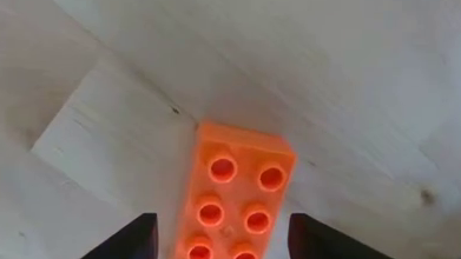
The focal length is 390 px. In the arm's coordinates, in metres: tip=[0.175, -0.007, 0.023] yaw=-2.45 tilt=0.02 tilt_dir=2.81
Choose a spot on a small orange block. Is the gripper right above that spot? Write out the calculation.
Small orange block: at (245, 159)
Spot straight below the gripper: (224, 192)
Error right in the picture ~ 0.007 m
Error up in the picture ~ 0.012 m
Picture right, in the arm's axes = (cos(yaw), sin(yaw)) = (cos(-2.45), sin(-2.45)) = (-0.770, -0.638)
Picture up, in the arm's axes = (-sin(yaw), cos(yaw)) = (0.638, -0.770)
Move = error right * picture right + error up * picture up = 0.007 * (-0.770, -0.638) + 0.012 * (0.638, -0.770) = (0.002, -0.014) m
New position = tip + move = (0.175, -0.007) + (0.002, -0.014) = (0.177, -0.021) m
Length of the move = sqrt(0.002**2 + (-0.014)**2) = 0.014 m
Lined up (within 0.02 m)? 0.014 < 0.02, so yes
